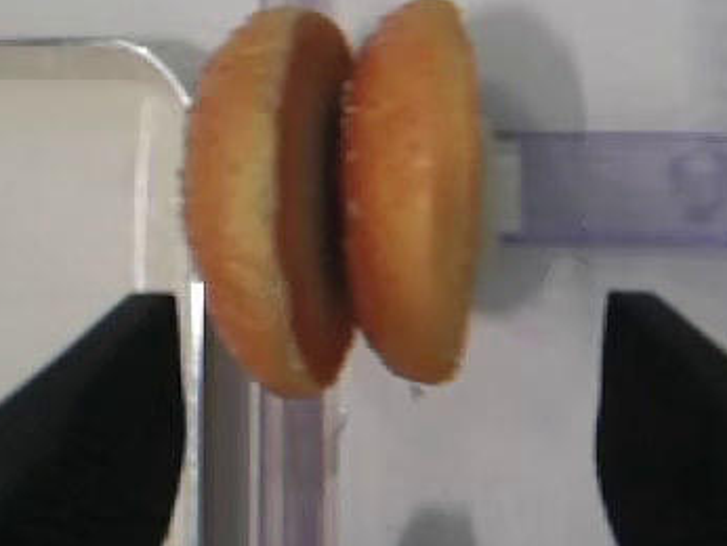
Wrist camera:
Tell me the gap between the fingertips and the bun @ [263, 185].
Estimated at 8.8 centimeters.

